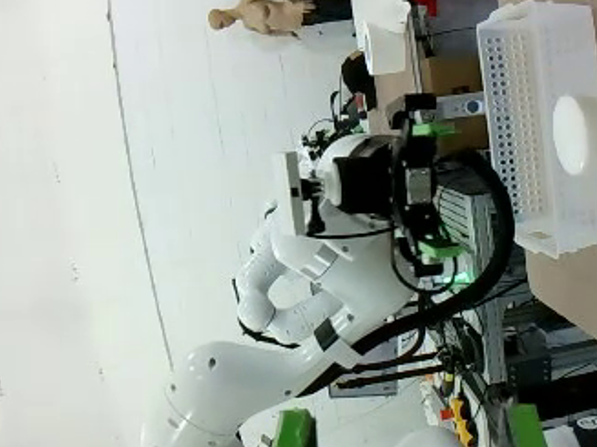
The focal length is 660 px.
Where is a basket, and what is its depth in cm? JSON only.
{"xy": [521, 93], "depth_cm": 85.5}
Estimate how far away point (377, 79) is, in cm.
237.0
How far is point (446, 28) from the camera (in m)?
3.815
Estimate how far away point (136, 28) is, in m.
4.311
